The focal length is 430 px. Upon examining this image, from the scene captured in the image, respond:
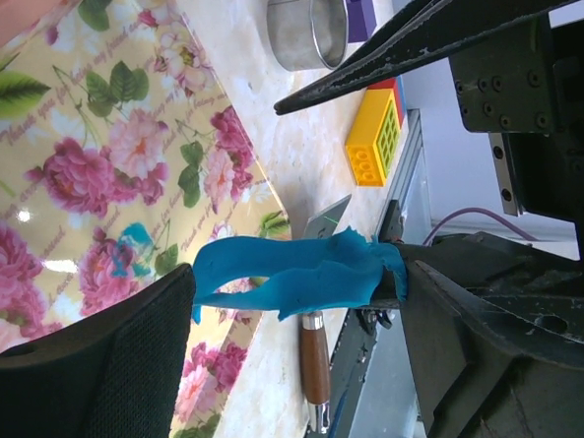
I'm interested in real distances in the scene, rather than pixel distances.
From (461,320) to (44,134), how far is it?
0.158m

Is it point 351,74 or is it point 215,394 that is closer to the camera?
point 351,74

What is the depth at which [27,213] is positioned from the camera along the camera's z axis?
0.518 feet

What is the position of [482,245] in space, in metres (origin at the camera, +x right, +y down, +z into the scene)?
(0.081, 0.011, 0.179)

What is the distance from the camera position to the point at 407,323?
13.7cm

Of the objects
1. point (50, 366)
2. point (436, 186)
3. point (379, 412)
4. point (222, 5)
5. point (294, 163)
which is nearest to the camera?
point (50, 366)

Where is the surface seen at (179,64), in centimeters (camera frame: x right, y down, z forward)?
(-5.8, -8.0, 22.0)

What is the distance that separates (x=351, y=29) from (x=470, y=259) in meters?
0.299

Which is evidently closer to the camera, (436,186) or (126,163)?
(126,163)

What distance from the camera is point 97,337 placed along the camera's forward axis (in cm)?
8.3

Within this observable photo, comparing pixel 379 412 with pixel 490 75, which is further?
pixel 379 412

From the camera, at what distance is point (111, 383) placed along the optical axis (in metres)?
0.079

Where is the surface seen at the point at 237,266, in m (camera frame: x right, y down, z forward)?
(-0.022, 0.019, 0.172)

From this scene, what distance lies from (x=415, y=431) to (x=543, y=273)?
916mm

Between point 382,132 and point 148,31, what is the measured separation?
0.989ft

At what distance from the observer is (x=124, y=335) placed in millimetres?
86

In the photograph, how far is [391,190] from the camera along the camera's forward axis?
0.637 metres

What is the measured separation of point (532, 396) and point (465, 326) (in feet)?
0.088

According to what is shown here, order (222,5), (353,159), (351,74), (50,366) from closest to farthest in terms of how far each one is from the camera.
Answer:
(50,366) < (351,74) < (222,5) < (353,159)

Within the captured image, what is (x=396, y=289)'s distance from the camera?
0.502 ft

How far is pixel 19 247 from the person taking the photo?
0.156 meters

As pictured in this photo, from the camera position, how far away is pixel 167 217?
22.2 cm
